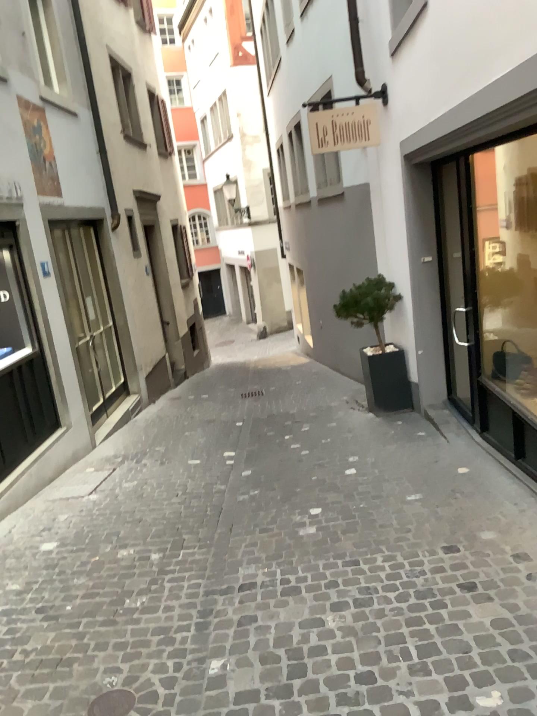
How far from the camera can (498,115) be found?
3.29m

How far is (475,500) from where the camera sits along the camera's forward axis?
3.76 metres

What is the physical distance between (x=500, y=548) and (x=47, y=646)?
2279mm

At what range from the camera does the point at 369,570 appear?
308cm

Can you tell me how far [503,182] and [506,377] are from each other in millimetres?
1499

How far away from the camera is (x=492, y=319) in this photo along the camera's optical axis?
4.83 meters

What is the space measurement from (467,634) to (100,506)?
3.10 metres

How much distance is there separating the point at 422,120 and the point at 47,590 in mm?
4100

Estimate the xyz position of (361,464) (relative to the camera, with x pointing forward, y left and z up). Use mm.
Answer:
(4859, -740, -880)

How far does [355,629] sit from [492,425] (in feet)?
8.43

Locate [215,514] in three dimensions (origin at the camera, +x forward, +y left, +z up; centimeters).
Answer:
(423, 38, -112)

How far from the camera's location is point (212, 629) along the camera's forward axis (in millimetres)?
2781

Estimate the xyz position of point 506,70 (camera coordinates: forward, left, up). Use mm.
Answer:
(2832, -1119, 1353)

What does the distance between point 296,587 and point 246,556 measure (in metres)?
0.52

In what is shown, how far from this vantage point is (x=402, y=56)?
485cm

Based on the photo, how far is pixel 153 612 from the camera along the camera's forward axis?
2996mm

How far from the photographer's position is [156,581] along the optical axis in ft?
10.9

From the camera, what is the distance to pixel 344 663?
2.39 m
